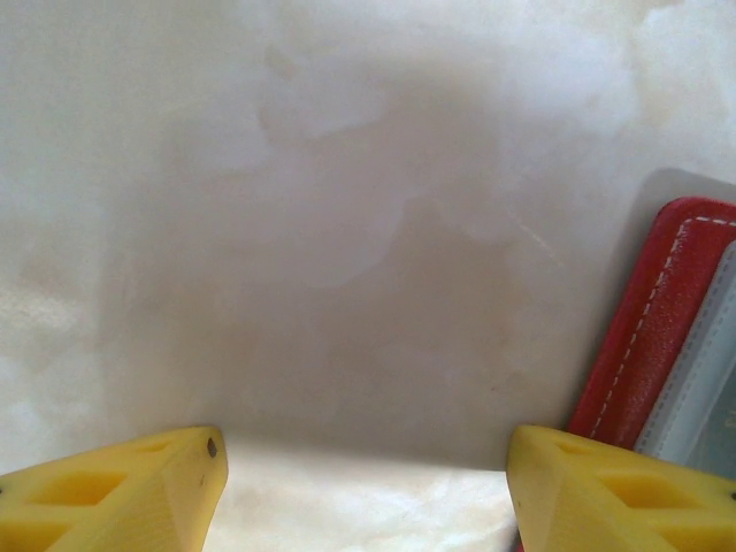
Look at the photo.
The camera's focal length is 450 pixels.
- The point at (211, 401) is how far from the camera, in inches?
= 3.5
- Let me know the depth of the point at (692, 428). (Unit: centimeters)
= 8.4
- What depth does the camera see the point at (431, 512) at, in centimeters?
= 9.9
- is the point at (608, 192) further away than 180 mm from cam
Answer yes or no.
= No
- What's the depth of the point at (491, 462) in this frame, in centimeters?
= 9.5
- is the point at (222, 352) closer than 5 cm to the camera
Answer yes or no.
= No
